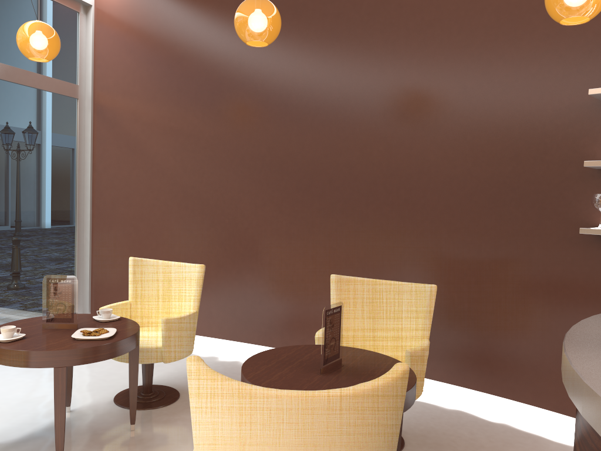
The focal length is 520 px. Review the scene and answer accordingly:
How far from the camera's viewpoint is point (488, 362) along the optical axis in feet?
13.0

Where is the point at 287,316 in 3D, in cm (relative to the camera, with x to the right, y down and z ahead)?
(-12, 86, 488)

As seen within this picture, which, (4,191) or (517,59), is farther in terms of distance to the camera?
(4,191)

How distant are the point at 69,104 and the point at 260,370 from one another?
13.5 ft

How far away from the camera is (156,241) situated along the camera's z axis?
5.42 metres

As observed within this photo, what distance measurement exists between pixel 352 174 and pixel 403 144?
517mm

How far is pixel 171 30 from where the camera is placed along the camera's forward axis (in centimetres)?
526

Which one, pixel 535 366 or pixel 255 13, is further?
pixel 535 366

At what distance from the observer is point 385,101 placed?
437 centimetres

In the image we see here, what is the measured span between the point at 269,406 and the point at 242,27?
243 cm

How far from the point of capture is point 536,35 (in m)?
3.68

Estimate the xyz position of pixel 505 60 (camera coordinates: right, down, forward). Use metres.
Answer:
(1.50, -1.21, 3.83)

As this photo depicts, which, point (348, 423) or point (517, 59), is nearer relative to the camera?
point (348, 423)

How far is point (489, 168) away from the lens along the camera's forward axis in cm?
391

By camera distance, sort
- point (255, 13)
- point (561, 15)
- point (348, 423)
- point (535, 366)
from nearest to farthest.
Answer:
point (348, 423) < point (561, 15) < point (255, 13) < point (535, 366)

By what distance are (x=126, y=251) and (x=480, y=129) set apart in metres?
3.74

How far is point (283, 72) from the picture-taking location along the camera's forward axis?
4.81 meters

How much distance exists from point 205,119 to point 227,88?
1.25 feet

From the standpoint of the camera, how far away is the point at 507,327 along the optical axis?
3.85m

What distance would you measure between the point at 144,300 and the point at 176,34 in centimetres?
274

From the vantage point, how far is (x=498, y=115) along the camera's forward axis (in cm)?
386

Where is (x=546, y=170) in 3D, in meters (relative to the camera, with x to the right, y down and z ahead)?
(1.73, -0.39, 3.65)

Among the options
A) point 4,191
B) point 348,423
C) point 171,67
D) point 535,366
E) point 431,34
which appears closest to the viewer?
point 348,423
